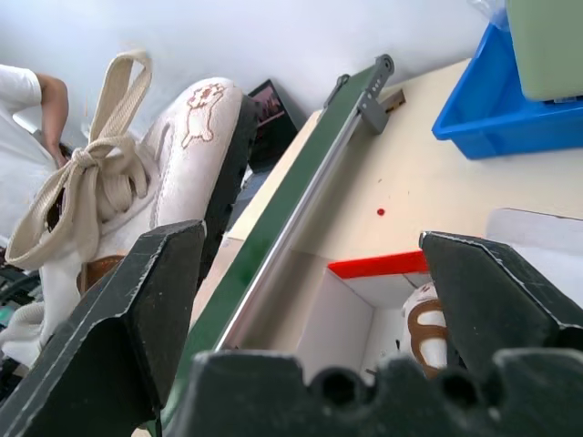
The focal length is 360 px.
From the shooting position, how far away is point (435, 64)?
2.008 ft

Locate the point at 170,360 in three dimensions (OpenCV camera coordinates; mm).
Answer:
(-24, 29, 73)

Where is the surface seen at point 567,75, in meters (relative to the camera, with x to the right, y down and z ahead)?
(0.226, -0.117, 0.288)

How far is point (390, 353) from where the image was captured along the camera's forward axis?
33.2cm

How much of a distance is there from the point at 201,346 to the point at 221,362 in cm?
42.1

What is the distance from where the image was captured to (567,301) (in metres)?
0.063

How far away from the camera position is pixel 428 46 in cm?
59.6

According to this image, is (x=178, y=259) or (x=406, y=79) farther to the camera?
(x=406, y=79)

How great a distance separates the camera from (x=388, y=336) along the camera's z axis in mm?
344

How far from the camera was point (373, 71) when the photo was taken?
0.619 meters

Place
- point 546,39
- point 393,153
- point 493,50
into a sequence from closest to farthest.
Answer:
1. point 546,39
2. point 493,50
3. point 393,153

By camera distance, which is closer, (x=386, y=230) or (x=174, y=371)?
(x=174, y=371)

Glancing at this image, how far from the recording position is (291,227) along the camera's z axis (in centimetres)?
49.1

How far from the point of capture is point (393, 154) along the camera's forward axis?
0.545 meters

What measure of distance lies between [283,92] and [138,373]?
0.943 m

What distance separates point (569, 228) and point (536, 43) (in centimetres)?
17.8

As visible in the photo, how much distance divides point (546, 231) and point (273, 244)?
31.8 centimetres

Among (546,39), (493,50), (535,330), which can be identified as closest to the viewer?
(535,330)

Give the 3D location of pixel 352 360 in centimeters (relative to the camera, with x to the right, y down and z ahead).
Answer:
(6.2, 13.4, 34.1)

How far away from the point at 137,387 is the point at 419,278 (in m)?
0.275

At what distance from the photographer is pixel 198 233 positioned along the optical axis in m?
0.098

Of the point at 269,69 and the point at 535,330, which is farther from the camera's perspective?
the point at 269,69

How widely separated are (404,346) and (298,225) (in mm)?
252
